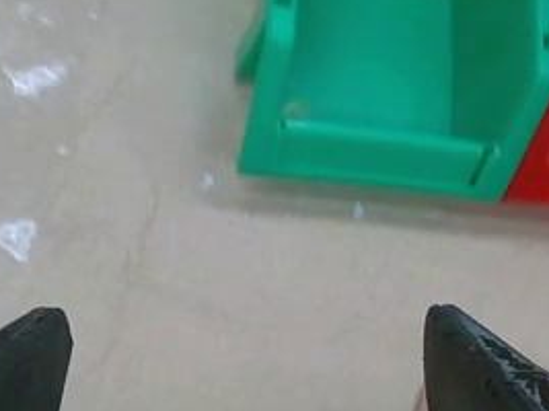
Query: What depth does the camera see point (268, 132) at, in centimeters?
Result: 32.0 centimeters, roughly.
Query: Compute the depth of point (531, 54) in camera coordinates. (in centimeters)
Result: Estimated at 32.3 centimeters.
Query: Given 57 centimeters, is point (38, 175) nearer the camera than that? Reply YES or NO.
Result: YES
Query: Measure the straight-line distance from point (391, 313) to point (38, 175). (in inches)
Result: My estimate is 6.6 inches.
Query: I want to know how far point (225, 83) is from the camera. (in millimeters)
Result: Looks like 369 millimeters.
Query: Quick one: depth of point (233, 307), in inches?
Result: Roughly 13.8 inches from the viewpoint.
